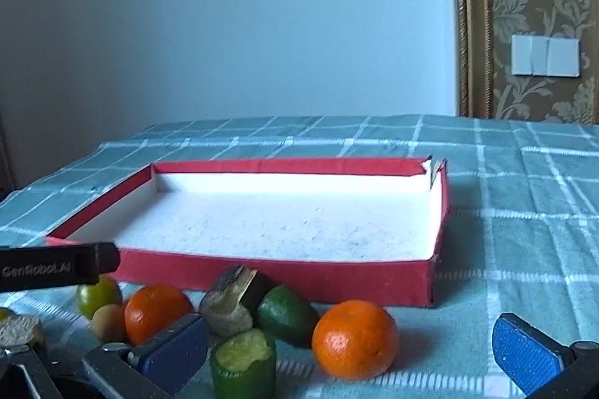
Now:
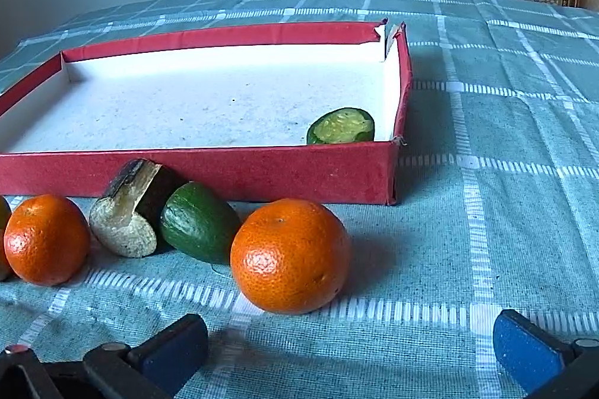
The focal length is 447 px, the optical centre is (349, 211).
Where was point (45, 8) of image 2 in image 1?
[119, 113]
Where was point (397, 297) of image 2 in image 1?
[431, 371]
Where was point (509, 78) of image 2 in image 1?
[534, 202]
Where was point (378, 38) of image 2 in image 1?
[424, 172]
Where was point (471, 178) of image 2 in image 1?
[493, 287]
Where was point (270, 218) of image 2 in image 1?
[343, 312]
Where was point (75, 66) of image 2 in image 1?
[163, 178]
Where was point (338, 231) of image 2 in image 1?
[391, 324]
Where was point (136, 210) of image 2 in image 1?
[240, 303]
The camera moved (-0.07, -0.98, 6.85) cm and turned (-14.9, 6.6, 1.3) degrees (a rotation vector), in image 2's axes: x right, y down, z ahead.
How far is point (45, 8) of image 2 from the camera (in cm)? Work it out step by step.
In image 1: (119, 113)
Lens distortion: too large to triangulate
Estimated depth ≈ 74.7 cm
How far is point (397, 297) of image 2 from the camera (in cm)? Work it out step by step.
In image 1: (431, 371)
Lens distortion: too large to triangulate
Estimated depth ≈ 16.6 cm
